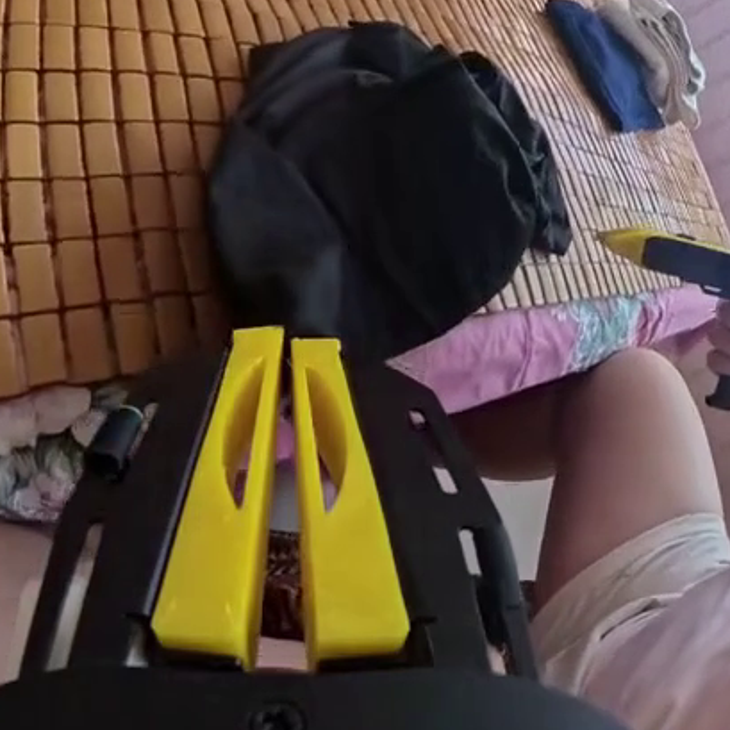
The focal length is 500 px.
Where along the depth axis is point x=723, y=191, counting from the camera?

Approx. 1479 mm.

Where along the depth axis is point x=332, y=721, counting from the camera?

Approx. 49 mm.

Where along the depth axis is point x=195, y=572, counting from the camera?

Approx. 68 mm.

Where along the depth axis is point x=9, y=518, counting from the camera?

Approx. 230 mm.

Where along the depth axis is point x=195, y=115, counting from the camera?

Approx. 301 mm.

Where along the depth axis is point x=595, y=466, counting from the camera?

Approx. 500 mm.

